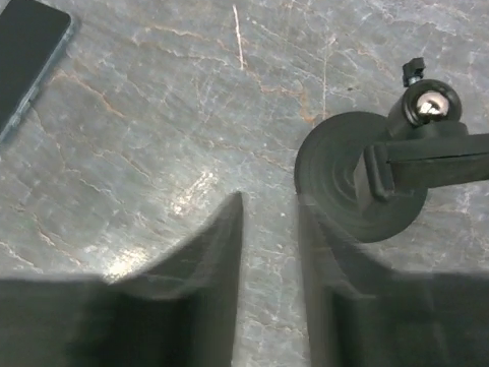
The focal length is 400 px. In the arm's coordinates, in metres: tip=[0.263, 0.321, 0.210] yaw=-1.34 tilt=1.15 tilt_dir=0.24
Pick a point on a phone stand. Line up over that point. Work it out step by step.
Phone stand: at (431, 163)
Spot straight below the gripper: (279, 237)
Offset right in the picture ≈ 0.063 m
Offset up in the picture ≈ 0.015 m
Picture right, in the arm's axes = (cos(yaw), sin(yaw)) = (cos(-1.34), sin(-1.34)) = (0.229, -0.973)
Picture up, in the arm's axes = (-sin(yaw), cos(yaw)) = (0.973, 0.229)
Move = offset right · picture right + offset up · picture up = 0.063 · (0.229, -0.973) + 0.015 · (0.973, 0.229) = (0.029, -0.058) m
New position = tip + move = (0.263, 0.321) + (0.029, -0.058) = (0.292, 0.263) m
Length of the move = √(0.029² + (-0.058)²) = 0.065 m
Lined up before moving (within 0.02 m)? 0.065 ≥ 0.02, so no
